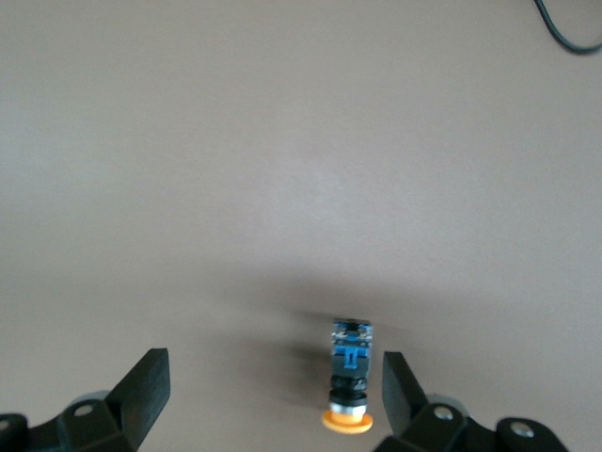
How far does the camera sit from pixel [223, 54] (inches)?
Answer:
12.9 inches
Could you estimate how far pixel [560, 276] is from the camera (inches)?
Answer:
11.4 inches
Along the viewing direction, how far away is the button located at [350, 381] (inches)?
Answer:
10.6 inches
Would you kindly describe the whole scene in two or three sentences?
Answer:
Two black gripper fingers reach in from the bottom of the view over a plain, light greyish surface. Between them, nearer the right finger, is a small part with a blue and black body and a round orange end. A dark cable curves through the top right corner, and most of the surface is otherwise empty.
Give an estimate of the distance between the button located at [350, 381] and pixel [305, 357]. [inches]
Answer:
2.0 inches
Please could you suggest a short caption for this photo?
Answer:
Orange-ended component between black gripper fingers
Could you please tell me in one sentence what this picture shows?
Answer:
It shows a small push-button-like part with an orange end and a blue and black body on a plain pale surface, between two black gripper fingers.
